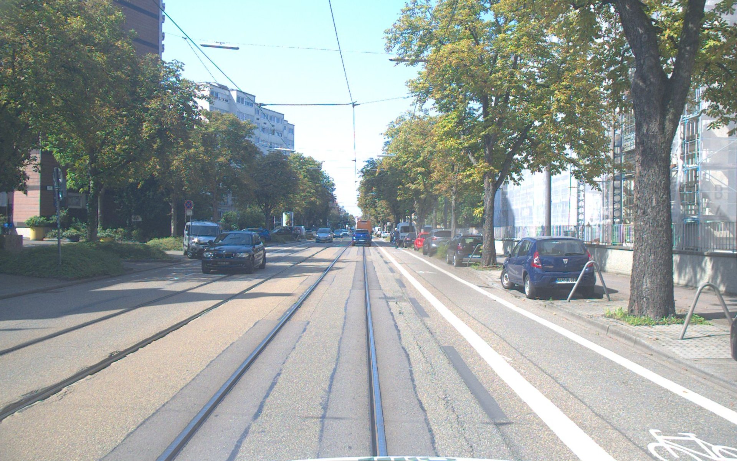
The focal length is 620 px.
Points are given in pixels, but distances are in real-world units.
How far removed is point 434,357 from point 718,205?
923 inches

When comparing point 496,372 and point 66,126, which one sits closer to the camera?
point 496,372

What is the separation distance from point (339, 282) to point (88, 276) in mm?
7695

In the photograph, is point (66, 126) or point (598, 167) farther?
point (66, 126)

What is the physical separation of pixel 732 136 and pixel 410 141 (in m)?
31.9

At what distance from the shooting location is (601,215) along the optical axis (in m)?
34.9

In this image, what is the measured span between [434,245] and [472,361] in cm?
3084

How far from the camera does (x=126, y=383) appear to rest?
6.23m

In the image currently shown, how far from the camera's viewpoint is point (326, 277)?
67.5 feet

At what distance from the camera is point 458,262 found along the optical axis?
28.5m

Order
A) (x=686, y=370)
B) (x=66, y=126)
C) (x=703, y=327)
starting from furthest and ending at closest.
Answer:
(x=66, y=126) → (x=703, y=327) → (x=686, y=370)

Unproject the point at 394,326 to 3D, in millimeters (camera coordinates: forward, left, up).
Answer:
(10281, -325, -1571)

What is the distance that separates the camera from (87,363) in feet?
23.3

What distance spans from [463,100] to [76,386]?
18.2 m

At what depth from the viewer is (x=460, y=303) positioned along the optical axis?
14.1 meters

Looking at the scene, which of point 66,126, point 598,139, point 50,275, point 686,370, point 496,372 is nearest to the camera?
point 496,372

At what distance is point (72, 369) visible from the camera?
6.79m

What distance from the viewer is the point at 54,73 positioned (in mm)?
17654

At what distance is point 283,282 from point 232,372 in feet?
38.8

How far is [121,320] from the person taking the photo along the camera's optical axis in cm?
1066

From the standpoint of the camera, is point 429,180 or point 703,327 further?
point 429,180

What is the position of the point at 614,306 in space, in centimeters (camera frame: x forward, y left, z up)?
(1373, -532, -168)

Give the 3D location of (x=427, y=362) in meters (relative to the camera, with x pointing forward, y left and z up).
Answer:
(7.38, -0.63, -1.54)
